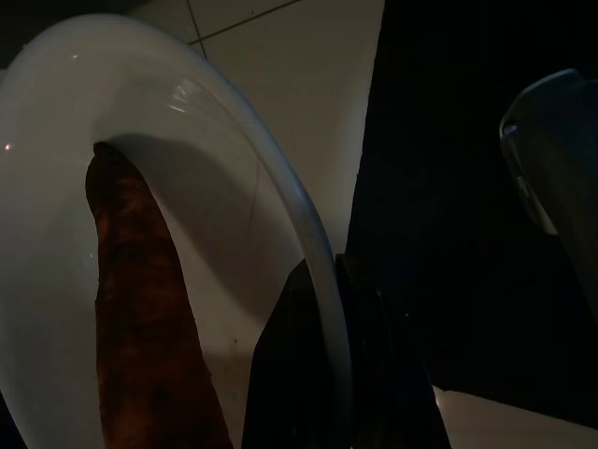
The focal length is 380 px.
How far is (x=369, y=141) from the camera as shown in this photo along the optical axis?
55.9 centimetres

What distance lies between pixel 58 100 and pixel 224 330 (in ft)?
0.328

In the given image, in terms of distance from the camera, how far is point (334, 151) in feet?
1.910

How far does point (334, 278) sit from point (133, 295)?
68 mm

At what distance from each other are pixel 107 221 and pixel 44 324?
0.082 meters

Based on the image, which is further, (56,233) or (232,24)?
(232,24)

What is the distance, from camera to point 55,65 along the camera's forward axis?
0.116m

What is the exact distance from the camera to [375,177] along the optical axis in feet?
1.885

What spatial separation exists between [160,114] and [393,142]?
0.469m

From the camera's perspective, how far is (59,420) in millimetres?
167

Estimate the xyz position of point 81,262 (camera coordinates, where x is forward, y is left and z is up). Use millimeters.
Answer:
(177, 104, -18)

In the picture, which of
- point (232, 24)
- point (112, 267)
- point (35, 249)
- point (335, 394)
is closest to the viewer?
point (335, 394)

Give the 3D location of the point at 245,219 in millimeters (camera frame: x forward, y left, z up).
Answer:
(128, 20, 2)

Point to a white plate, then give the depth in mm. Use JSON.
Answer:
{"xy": [56, 123], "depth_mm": 137}

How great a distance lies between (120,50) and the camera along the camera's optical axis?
10.4cm

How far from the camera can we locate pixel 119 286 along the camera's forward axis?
0.113 metres

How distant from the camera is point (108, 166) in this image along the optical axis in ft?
0.451

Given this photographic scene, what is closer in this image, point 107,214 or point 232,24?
point 107,214
